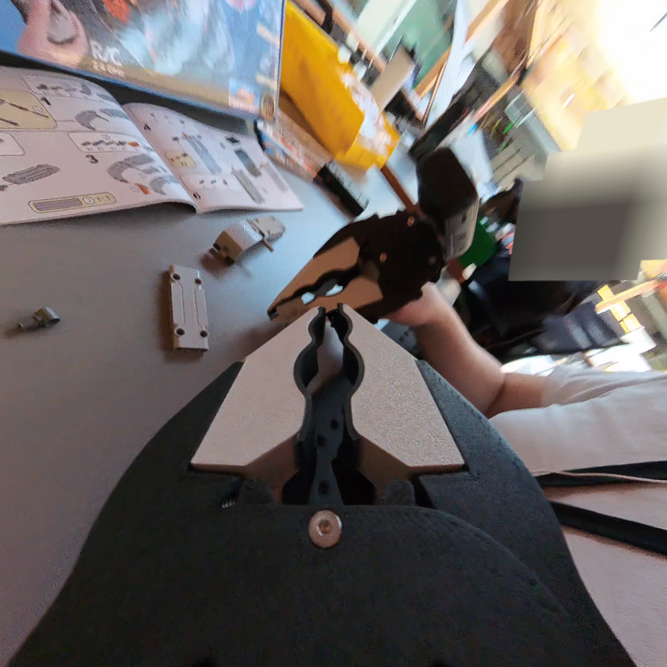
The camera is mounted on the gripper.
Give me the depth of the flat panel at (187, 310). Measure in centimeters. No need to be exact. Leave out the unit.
21

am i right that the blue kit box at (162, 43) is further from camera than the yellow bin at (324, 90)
no

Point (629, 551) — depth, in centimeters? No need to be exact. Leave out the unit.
17

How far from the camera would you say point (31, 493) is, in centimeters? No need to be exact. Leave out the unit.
13

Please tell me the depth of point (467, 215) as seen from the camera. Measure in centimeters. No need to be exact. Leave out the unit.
18

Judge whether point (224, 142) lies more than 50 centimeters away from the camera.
no

